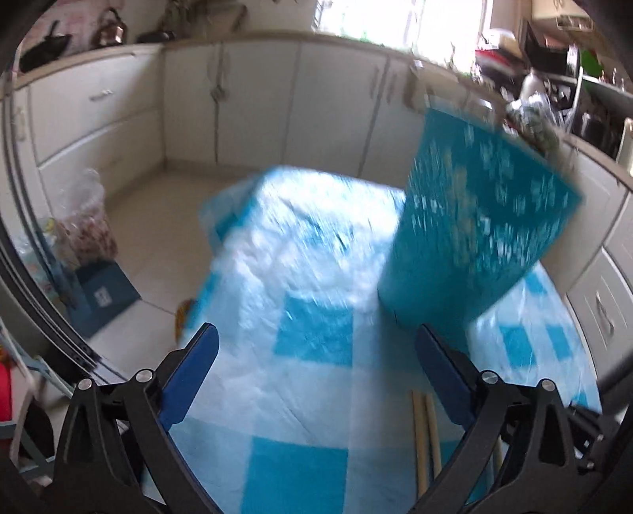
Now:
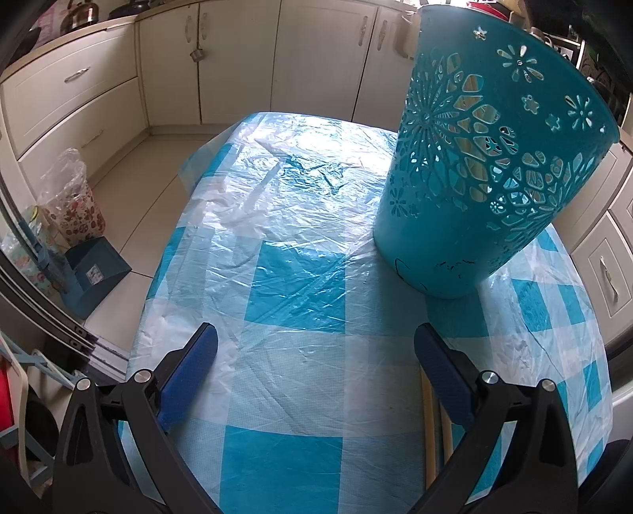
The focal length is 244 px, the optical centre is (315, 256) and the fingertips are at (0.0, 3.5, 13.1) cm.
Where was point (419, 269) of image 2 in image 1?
[414, 317]
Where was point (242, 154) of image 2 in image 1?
[268, 211]
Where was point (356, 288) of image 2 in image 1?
[361, 331]
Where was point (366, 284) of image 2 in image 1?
[370, 328]
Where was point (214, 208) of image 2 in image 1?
[245, 258]
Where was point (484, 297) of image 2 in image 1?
[471, 339]
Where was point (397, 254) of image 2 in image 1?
[396, 306]
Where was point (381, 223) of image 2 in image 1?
[384, 280]
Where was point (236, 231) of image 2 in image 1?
[264, 280]
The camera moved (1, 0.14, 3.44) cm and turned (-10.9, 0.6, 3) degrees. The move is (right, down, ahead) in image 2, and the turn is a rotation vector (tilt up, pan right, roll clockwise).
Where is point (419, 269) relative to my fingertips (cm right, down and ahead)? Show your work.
Match in image 1: (414, 317)
Lens distortion: small
Corrected for the turn = (414, 317) rotated by (10.9, -0.6, -3) degrees = (410, 264)
Shift in x = 410 - 419 = -9 px, too small to triangulate
Estimated depth: about 13.7 cm
Right of the camera: about 6.3 cm
Down from the camera: about 0.8 cm
Offset = (right, down, depth) - fingertips = (6.3, 0.8, 13.7) - (0.0, 3.5, 13.1) = (6.3, -2.7, 0.6) cm
If I closed now, would that point be between the fingertips? no
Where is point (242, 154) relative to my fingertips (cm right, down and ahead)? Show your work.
Match in image 1: (268, 211)
Lens distortion: too large to triangulate
Estimated depth: about 20.7 cm
Right of the camera: about -6.8 cm
Down from the camera: about -9.6 cm
Offset = (right, down, depth) - fingertips = (-6.8, -9.6, 20.7) - (0.0, 3.5, 13.1) = (-6.8, -13.1, 7.6) cm
If I closed now, would that point be between the fingertips? no
